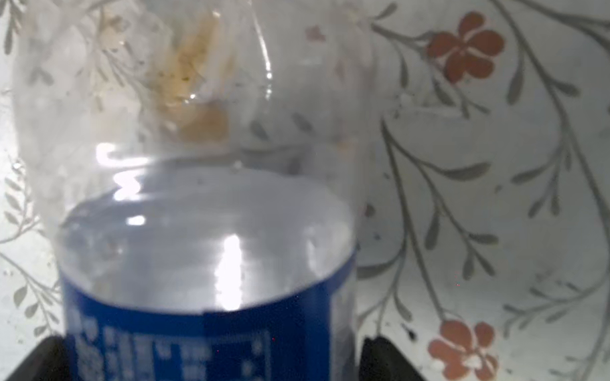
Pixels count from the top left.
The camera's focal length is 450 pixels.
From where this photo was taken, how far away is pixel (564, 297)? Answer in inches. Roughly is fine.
Approximately 5 inches.
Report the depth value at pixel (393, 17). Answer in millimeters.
Approximately 107 millimeters.
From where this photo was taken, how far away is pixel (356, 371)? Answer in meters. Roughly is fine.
Approximately 0.10 meters.
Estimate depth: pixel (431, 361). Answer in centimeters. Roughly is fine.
Approximately 14 centimeters.
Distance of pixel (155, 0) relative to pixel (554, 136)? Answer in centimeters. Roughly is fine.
Approximately 10 centimeters.
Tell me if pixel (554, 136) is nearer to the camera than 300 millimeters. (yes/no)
Yes.
